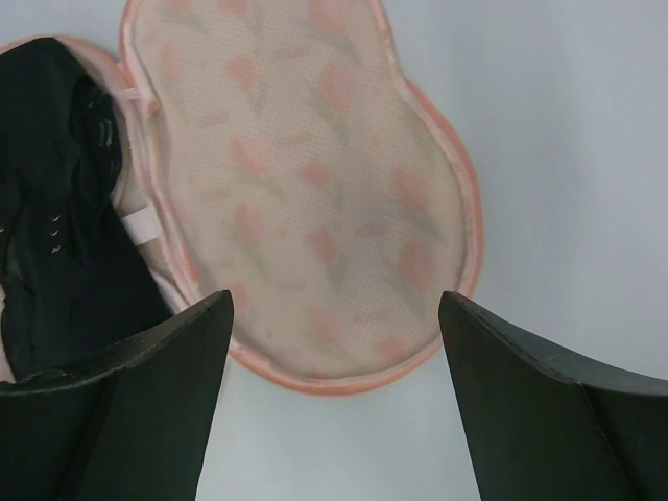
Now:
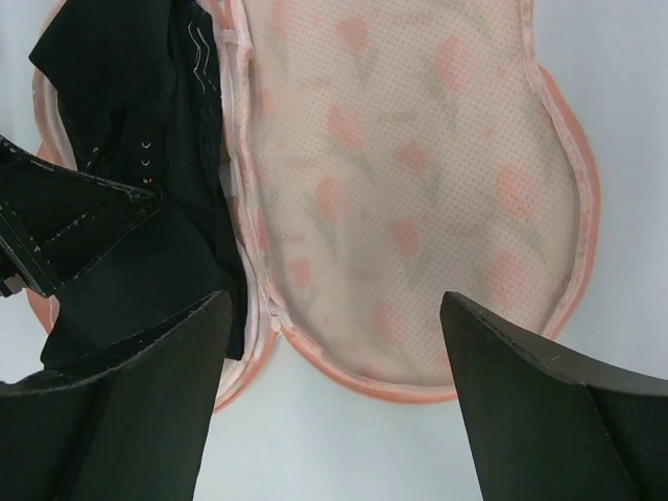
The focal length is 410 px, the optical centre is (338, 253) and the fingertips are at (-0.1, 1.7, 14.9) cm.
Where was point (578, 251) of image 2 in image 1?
[468, 230]
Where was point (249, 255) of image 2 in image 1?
[182, 290]
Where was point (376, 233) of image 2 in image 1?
[296, 247]
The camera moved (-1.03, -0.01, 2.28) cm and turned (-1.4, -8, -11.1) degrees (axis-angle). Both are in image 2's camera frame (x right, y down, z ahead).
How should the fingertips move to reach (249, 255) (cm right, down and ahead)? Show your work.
Match in image 1: (182, 290)
Lens distortion: small
With the camera's turn undone = (182, 290) rotated by (1.4, 8, 11.1) degrees = (241, 255)
Disparity in x = 241 - 249 = -8 px, too small to triangulate
Depth: about 26.4 cm
Right of the camera = (x - centre x) * depth / focal length = (249 - 338) * 26.4 / 410 = -5.7 cm
Down from the camera = (y - centre y) * depth / focal length = (255 - 253) * 26.4 / 410 = 0.1 cm
Offset = (right, down, depth) - fingertips = (-5.7, 0.1, 26.4) - (-0.1, 1.7, 14.9) = (-5.6, -1.6, 11.5) cm
Between the fingers? no
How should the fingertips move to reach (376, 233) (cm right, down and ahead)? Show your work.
Match in image 1: (296, 247)
Lens distortion: small
With the camera's turn undone = (296, 247) rotated by (1.4, 8, 11.1) degrees = (356, 235)
Disparity in x = 356 - 376 = -20 px
Pixels from centre = 356 - 338 = 18 px
Depth = (focal length * move right - pixels from centre * move ahead) / disparity = (410 * (-1.03) - 18 * 2.28) / (-20) = (-422.3 - 41.04) / (-20) = -463.34 / (-20) = 23.2 cm
Right of the camera = (x - centre x) * depth / focal length = (376 - 338) * 23.2 / 410 = 2.2 cm
Down from the camera = (y - centre y) * depth / focal length = (233 - 253) * 23.2 / 410 = -1.1 cm
Offset = (right, down, depth) - fingertips = (2.2, -1.1, 23.2) - (-0.1, 1.7, 14.9) = (2.3, -2.8, 8.3) cm
Between the fingers? no
